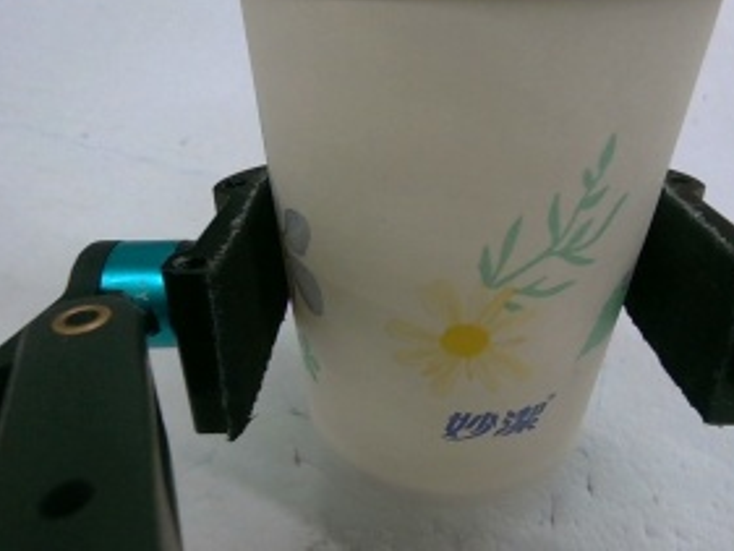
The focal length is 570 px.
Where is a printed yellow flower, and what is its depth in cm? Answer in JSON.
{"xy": [463, 346], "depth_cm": 7.6}
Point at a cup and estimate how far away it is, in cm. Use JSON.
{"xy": [474, 58], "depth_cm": 5.6}
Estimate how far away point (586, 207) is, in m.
0.07
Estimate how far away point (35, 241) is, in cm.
16.8
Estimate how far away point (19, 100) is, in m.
0.22
